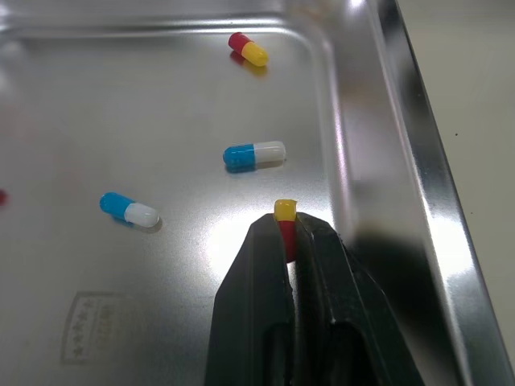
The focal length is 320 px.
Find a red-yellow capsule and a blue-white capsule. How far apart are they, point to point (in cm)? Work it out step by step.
Red-yellow capsule: pixel (240, 43), depth ≈ 13.8 cm
Blue-white capsule: pixel (121, 207), depth ≈ 10.5 cm
Gap in the image plane ≈ 8.0 cm
Depth gap = 13.8 - 10.5 = 3.3 cm
Straight-line distance = √(gap in the image plane² + depth gap²) = √(8.0² + 3.3²) = 8.7 cm
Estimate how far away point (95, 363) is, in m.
0.093
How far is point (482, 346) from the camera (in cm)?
6.9
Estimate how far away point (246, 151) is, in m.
0.114
